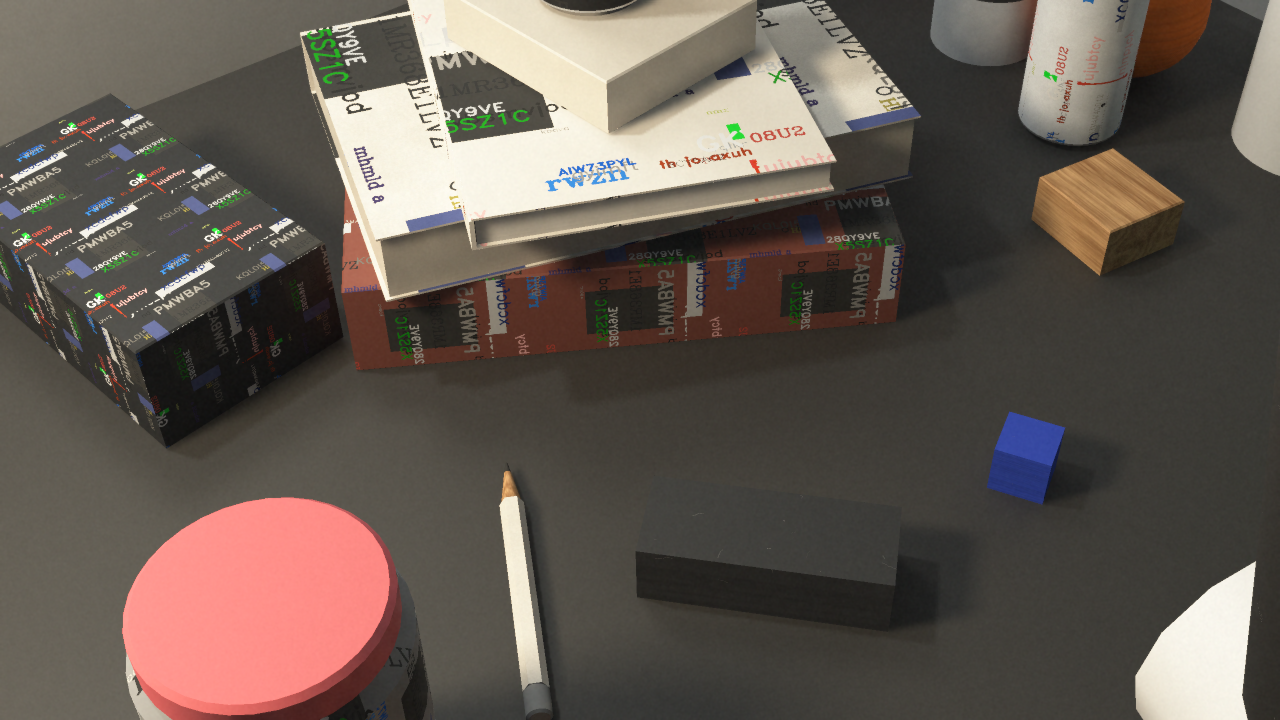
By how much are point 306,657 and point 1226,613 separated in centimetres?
25.9

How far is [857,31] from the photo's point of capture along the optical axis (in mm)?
902

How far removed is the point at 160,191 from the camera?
70.9 cm

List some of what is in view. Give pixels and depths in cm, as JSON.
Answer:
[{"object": "pencil", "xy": [524, 603], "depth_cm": 59.8}]

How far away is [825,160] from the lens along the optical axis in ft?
2.13

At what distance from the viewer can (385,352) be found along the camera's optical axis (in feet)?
2.29

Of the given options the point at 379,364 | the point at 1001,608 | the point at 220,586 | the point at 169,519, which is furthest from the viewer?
the point at 379,364

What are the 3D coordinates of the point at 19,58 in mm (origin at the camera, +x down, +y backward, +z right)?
(-178, -925, -365)

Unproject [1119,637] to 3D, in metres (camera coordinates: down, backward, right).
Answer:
(0.105, -0.593, 0.181)

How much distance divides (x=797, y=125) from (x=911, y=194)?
0.14 metres

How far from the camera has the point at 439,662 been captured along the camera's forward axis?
590 mm

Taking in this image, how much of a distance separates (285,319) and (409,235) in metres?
0.08

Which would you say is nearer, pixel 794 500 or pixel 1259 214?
pixel 794 500

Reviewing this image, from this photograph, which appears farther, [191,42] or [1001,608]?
[191,42]

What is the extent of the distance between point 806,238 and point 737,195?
5.3 centimetres

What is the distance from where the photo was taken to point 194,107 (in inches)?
33.77

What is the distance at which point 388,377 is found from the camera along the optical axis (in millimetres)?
702

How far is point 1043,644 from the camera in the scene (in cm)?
59.1
